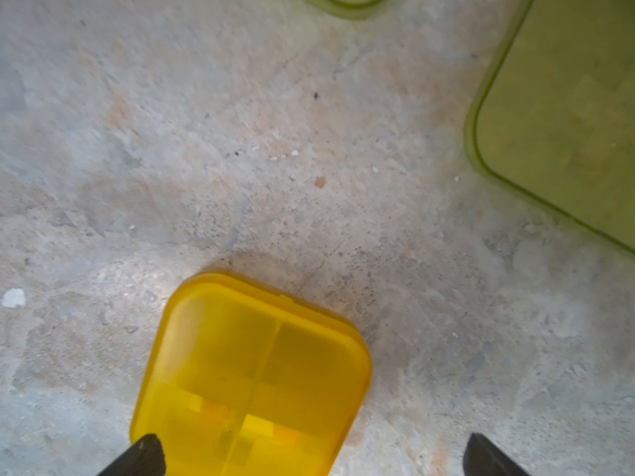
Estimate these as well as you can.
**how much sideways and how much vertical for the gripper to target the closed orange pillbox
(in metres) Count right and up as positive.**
[-0.019, +0.008]

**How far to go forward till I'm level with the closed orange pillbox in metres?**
0.014

